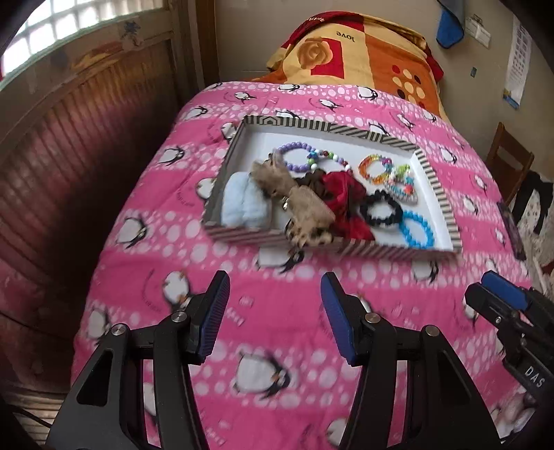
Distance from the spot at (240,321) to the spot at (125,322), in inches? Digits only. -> 5.1
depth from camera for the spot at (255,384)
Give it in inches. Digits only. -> 6.1
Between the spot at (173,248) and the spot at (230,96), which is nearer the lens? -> spot at (173,248)
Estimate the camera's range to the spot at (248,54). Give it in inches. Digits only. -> 22.9
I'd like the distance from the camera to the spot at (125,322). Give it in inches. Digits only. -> 6.8
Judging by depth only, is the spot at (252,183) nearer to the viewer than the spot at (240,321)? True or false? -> false
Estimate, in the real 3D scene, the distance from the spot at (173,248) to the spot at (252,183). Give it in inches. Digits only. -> 4.6
